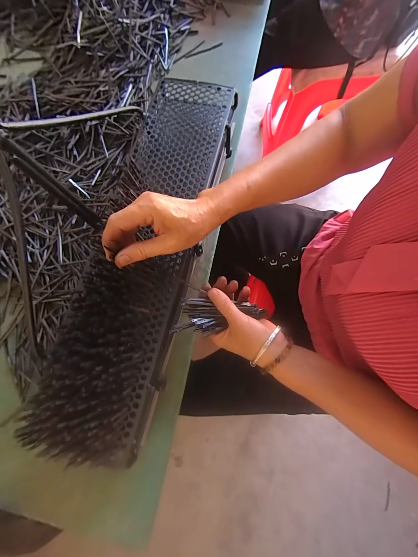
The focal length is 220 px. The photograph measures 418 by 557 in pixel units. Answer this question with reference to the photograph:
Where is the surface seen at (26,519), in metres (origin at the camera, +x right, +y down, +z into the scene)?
(-0.273, 0.361, 0.329)

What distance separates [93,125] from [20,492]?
2.114ft

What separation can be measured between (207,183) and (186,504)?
1125 millimetres

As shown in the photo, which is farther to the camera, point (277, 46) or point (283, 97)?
point (283, 97)

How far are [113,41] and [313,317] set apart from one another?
699mm

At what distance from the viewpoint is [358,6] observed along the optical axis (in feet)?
1.825

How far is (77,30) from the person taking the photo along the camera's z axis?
0.474 m

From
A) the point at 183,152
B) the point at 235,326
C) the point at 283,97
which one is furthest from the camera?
the point at 283,97

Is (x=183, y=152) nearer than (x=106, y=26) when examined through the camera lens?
Yes

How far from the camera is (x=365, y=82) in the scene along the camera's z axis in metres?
0.724

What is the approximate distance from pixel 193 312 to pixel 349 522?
3.634ft

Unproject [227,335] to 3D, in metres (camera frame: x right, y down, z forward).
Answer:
(0.024, 0.074, 0.283)

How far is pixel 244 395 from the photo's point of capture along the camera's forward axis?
498 mm

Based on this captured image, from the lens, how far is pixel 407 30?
620 mm

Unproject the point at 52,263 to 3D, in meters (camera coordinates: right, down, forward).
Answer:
(-0.287, -0.028, 0.404)

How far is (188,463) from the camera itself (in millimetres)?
860

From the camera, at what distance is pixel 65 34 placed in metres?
0.463

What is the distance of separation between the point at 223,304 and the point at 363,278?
15.6 cm

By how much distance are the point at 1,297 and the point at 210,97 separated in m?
0.524

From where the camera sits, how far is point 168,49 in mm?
521

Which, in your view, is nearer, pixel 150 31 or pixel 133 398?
pixel 133 398

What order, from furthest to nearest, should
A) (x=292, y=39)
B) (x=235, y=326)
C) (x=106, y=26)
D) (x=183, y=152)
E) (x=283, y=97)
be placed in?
(x=283, y=97)
(x=292, y=39)
(x=106, y=26)
(x=183, y=152)
(x=235, y=326)

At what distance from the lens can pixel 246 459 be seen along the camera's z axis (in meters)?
0.855
